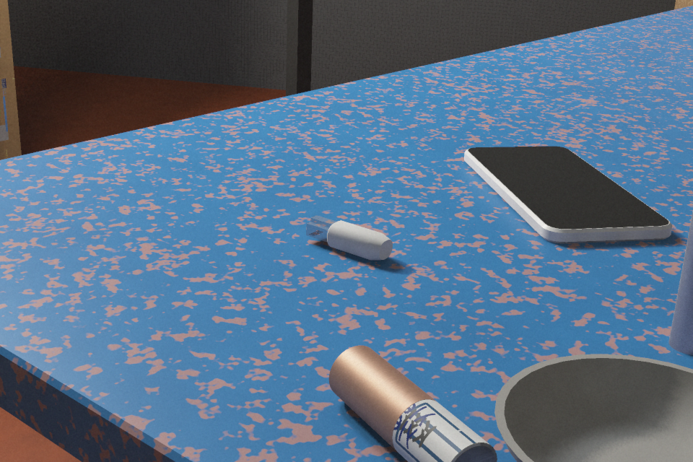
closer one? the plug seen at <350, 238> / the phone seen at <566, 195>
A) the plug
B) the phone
A
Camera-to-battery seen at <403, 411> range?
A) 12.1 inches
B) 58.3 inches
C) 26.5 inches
A
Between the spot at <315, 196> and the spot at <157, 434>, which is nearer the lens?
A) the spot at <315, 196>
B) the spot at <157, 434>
B
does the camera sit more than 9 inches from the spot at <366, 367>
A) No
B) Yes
B
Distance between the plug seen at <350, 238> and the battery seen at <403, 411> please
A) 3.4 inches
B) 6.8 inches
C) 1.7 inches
B
